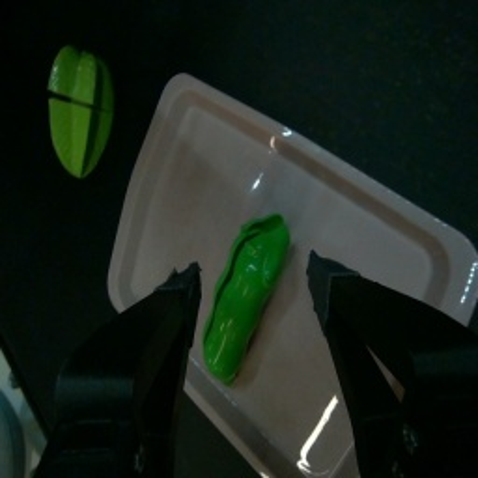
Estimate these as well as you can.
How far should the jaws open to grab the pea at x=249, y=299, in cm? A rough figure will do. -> 3 cm.
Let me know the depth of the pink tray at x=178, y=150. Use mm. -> 234 mm.
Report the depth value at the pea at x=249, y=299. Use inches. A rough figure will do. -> 7 in.
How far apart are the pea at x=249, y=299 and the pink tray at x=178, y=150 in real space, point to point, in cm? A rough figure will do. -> 11 cm.
